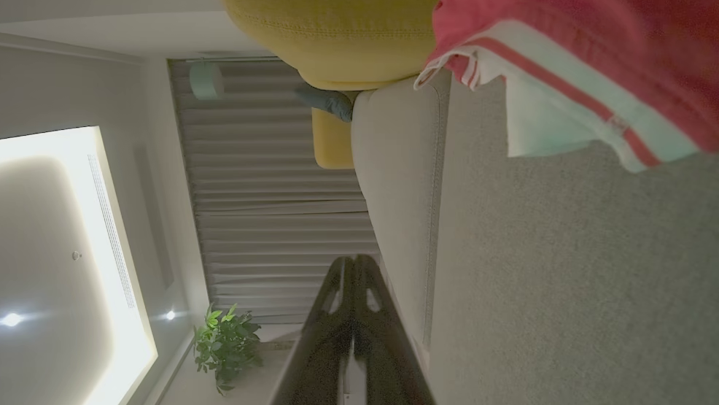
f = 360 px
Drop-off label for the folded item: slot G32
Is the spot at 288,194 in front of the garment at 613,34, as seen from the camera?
No
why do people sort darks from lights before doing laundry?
So dye from the dark clothes doesn't run and stain the light ones.
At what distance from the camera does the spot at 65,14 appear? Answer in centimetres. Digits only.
161.7
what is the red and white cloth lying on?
It's lying on a grey fabric surface that looks like a sofa.
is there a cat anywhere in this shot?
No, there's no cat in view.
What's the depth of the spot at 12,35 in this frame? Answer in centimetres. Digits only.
190.2
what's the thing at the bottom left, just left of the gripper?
a green leafy plant
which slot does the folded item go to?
It goes to slot G32.
